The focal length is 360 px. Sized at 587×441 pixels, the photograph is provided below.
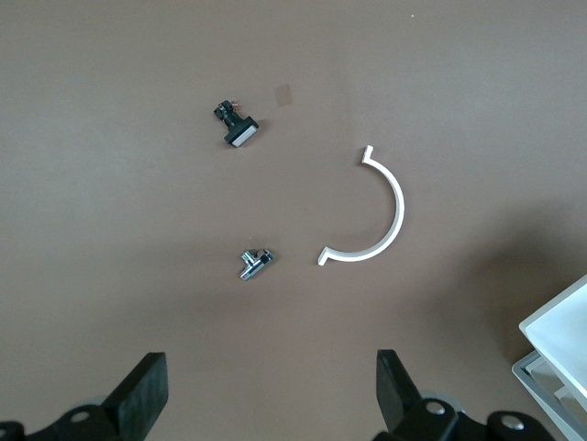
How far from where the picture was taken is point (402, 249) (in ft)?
1.829

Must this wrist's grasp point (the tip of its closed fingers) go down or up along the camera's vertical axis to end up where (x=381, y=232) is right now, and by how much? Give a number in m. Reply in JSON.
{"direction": "up", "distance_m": 0.049}

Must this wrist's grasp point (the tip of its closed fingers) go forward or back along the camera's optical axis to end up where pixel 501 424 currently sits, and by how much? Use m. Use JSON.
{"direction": "back", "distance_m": 0.069}

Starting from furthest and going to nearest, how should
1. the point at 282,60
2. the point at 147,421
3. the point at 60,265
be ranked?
the point at 60,265, the point at 282,60, the point at 147,421

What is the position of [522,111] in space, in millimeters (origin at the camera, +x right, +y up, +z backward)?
(332, 165, -517)

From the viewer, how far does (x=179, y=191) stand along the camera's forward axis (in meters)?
0.560

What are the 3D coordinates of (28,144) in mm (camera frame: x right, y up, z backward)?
(-425, 127, -560)

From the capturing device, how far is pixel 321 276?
57.1 centimetres

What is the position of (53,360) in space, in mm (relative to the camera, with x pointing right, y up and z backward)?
(-425, -238, -616)

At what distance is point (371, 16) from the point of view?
50.7cm

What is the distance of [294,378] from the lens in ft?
1.972

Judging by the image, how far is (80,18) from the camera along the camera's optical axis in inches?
20.73

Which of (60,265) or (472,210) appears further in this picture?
(60,265)

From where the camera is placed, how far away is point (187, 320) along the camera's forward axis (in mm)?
593

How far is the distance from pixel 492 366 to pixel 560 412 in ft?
0.375

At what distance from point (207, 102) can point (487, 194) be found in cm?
44.7

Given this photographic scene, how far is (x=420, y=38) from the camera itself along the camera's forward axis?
0.509m

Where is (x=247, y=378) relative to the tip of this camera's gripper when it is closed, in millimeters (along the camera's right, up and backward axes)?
(-74, -200, -441)

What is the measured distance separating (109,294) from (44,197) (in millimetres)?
188

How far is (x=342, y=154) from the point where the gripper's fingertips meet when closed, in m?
0.418

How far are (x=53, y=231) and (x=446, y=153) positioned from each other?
63.8cm

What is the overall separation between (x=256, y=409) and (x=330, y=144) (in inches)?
18.25

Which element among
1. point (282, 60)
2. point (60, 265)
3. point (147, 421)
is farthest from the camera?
point (60, 265)

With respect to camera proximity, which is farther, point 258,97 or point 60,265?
point 60,265

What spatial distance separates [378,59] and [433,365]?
49.1 cm

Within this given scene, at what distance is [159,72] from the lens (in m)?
0.533
